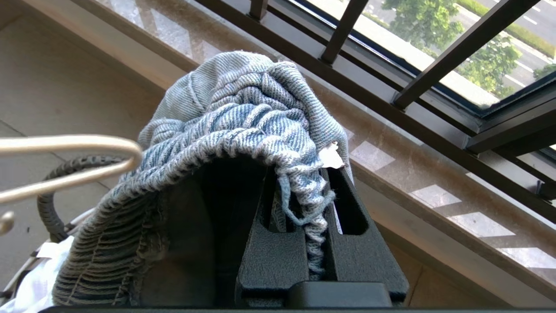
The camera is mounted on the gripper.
How do the spot at pixel (511,164) and the spot at pixel (23,284) compare, which is closer to the camera?
Answer: It's the spot at pixel (23,284).
The spot at pixel (478,195) — depth? Roughly is fine.
Answer: I'd say 47 cm.
Is the spot at pixel (544,51) or is the spot at pixel (144,96) the farther one from the camera?
Answer: The spot at pixel (144,96), by depth.
Next, the distance between the spot at pixel (23,284) and the spot at pixel (337,35). Roughly is fine.
Answer: About 44 cm, straight-line.
Could you tell me how far apart the spot at pixel (144,96) and the spot at pixel (511,164) really are? Roughly is fine.
Answer: 78 cm
How far are the spot at pixel (478,195) and the spot at pixel (544,51) from each other? Roughly is fine.
Answer: Looks like 24 cm.
